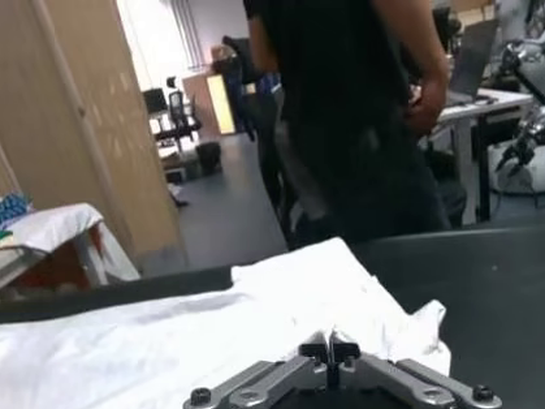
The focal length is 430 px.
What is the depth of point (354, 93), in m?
0.974
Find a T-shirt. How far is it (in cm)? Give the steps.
Pixel: (344, 80)
Edge pixels: (280, 72), (388, 36)
Span in the image = √((388 − 280)² + (72 − 36)²) = 114 px
Real span ≈ 26.2 cm
Depth = focal length × real span / span in the image = 430 × 26.2 / 114 = 98.8 cm
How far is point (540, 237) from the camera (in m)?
0.514
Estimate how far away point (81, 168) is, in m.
2.142
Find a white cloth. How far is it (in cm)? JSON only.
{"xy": [60, 391], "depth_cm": 42.6}
